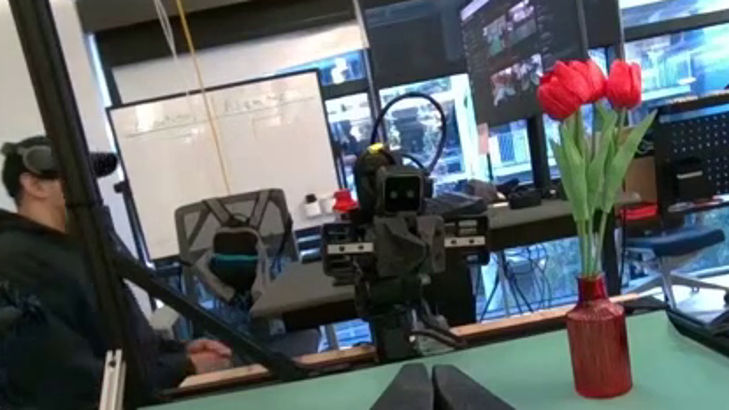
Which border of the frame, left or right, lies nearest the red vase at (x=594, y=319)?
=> right
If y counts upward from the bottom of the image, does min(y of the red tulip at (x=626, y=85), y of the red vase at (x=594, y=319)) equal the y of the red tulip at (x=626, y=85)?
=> no
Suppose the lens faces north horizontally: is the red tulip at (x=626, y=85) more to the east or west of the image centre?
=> east
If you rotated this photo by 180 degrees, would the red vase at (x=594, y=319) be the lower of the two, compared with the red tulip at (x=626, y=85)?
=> no
